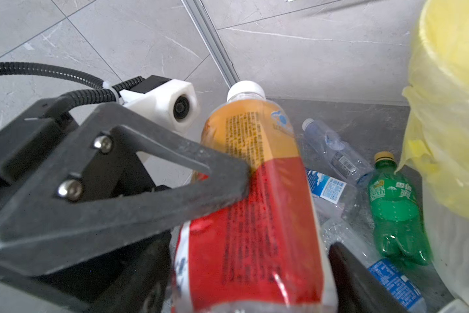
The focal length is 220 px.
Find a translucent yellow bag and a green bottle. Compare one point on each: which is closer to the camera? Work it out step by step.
Translucent yellow bag: at (459, 155), depth ≈ 10.3 cm
Green bottle: at (401, 240), depth ≈ 27.9 cm
Comparison: 10.3 < 27.9
Closer to the camera: translucent yellow bag
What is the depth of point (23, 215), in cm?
6.8
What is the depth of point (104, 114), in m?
0.102
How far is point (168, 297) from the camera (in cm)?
11.6
